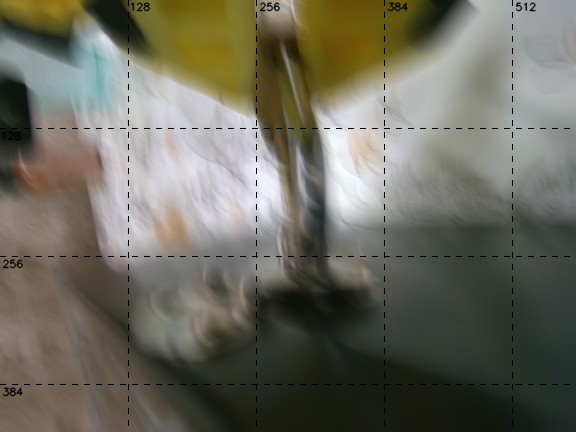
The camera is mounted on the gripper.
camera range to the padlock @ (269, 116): 8.5 cm
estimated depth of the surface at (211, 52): 7.2 cm
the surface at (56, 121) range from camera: 55.9 cm
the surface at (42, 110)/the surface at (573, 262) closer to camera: the surface at (573, 262)
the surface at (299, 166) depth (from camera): 6.4 cm
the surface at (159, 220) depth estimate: 31.1 cm
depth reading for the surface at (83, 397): 58.8 cm
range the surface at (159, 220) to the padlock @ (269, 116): 25.3 cm
